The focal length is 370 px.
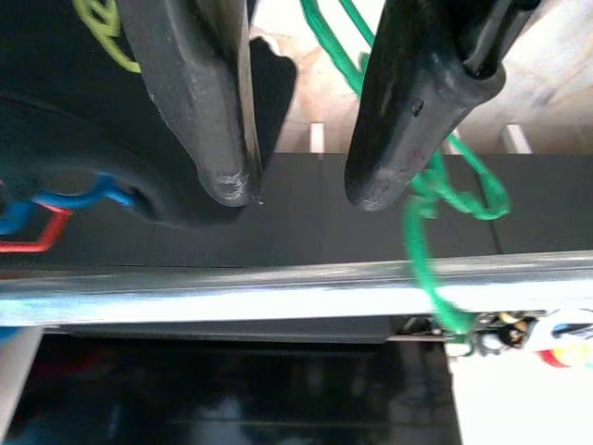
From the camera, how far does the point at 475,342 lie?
3.409 feet

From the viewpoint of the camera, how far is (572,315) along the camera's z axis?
2.733 ft

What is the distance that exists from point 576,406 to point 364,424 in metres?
0.607

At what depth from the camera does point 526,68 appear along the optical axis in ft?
3.174

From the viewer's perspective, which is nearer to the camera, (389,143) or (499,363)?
(389,143)

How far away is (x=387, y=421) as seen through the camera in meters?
0.843

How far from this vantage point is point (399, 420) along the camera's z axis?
0.843m

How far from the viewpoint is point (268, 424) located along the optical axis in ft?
2.777

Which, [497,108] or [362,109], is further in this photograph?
[497,108]

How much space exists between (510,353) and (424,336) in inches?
12.99

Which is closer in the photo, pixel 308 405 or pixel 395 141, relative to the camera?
pixel 395 141

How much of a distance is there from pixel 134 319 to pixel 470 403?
1.104 metres

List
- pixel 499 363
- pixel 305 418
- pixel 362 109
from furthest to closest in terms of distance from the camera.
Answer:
pixel 499 363
pixel 305 418
pixel 362 109

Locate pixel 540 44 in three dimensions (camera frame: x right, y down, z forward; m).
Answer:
(0.608, -0.458, 0.916)

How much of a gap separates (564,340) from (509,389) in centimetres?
21.0

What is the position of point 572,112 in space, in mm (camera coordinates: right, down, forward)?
(818, -345, 1092)

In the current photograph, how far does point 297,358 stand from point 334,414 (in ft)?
0.498

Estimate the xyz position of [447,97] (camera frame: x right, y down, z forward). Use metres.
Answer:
(0.025, -0.021, 0.060)

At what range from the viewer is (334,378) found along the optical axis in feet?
2.926

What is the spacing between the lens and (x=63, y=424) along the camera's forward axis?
859 mm

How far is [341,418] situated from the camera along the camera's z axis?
2.780 feet

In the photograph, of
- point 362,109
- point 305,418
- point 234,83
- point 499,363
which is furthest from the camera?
point 499,363

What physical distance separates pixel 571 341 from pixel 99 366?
3.848 ft
